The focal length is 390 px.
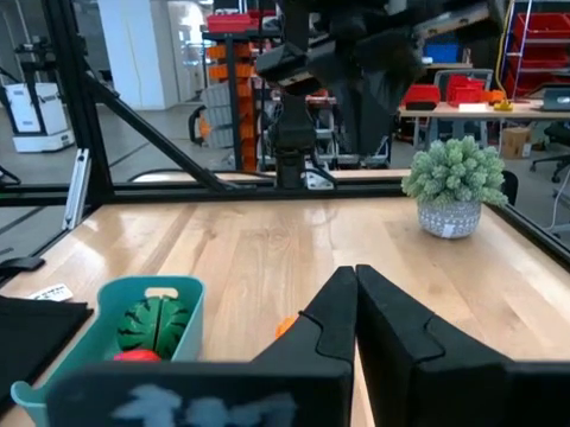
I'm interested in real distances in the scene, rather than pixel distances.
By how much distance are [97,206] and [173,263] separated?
301 mm

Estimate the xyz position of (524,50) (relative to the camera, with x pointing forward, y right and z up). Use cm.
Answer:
(352.4, 231.2, 157.8)

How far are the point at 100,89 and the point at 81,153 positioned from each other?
0.119m

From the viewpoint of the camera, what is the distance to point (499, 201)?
20.43 inches

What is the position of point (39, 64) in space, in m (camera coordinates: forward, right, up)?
(3.717, -2.251, 1.375)

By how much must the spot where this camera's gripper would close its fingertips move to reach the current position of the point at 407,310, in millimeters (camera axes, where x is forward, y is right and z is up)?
(-35, 5, 0)

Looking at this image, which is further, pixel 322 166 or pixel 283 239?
pixel 322 166

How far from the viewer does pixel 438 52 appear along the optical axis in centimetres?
349.5

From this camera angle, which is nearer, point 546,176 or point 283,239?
point 283,239

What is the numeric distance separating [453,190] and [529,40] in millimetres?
3963

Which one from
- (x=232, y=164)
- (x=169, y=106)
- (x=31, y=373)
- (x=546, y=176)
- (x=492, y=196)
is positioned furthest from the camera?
(x=169, y=106)

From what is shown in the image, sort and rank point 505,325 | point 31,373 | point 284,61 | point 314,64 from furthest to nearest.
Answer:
point 505,325
point 31,373
point 284,61
point 314,64

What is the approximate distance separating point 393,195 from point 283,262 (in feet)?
1.044

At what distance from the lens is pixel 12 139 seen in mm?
4405

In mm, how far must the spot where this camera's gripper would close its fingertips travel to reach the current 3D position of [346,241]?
477

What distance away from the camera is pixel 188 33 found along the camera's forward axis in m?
5.087

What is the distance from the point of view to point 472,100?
2394mm

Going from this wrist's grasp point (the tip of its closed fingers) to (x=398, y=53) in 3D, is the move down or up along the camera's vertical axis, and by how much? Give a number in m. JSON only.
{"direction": "up", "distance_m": 0.129}

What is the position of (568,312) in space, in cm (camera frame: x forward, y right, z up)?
(39.5, 31.1, -10.9)

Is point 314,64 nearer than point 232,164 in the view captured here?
Yes

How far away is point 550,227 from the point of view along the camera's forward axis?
2.367 meters

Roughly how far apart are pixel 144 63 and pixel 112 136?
4.455 feet

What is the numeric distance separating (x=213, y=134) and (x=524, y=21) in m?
3.090

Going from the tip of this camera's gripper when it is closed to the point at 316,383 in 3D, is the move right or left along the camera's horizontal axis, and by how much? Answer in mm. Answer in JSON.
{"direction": "left", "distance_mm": 16}

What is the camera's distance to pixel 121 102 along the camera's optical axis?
0.689m

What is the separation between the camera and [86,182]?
0.706 meters

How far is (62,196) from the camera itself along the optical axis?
761 mm
